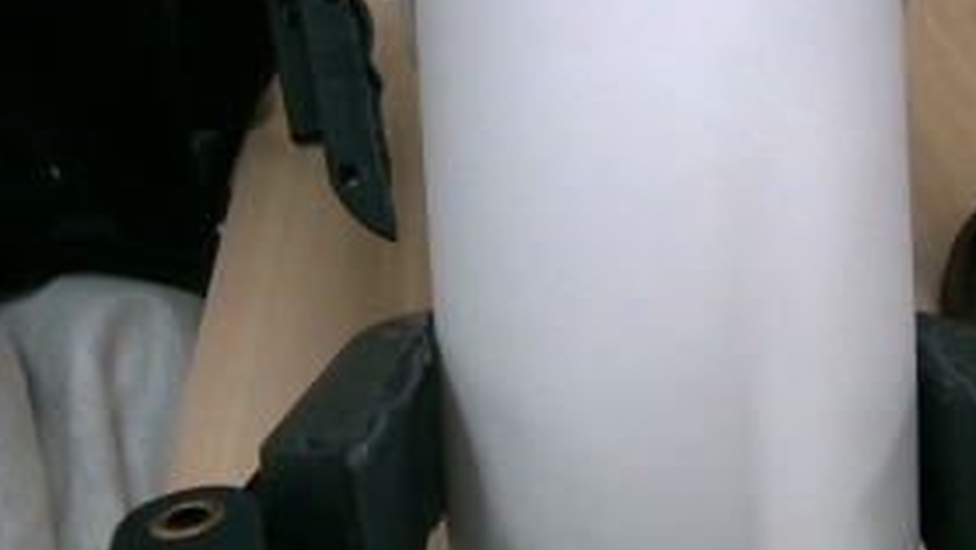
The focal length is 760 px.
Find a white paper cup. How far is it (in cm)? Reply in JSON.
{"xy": [669, 310], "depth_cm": 7.4}
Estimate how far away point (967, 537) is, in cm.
8.0
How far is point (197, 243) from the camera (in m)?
0.34
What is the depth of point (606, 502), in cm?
7.7
